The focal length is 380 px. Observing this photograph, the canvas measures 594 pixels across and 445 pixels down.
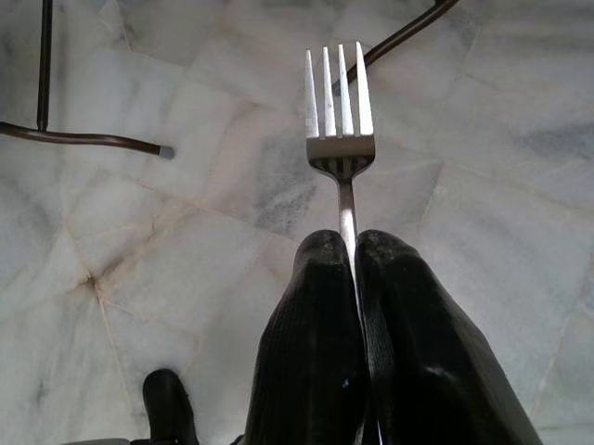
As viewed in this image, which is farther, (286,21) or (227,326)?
(286,21)

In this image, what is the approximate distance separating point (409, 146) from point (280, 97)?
0.985ft

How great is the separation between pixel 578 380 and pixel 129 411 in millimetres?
764

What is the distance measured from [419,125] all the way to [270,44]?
0.397 m

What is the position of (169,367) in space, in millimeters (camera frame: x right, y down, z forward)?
(-230, 276, 678)

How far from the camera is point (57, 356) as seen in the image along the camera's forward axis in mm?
721

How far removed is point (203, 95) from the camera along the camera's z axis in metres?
0.854

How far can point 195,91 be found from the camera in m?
0.860

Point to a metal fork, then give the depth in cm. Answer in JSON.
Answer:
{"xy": [342, 148], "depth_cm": 12.2}

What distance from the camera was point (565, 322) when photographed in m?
0.615

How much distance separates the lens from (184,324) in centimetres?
69.8

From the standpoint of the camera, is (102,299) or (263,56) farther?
(263,56)

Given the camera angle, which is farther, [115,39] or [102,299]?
[115,39]

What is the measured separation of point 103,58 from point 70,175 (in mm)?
312

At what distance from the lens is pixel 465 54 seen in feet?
2.612

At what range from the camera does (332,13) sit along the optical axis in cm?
87.0

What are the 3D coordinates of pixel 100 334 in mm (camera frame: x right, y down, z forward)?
(-377, 228, 719)

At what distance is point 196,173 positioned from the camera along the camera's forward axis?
793 millimetres
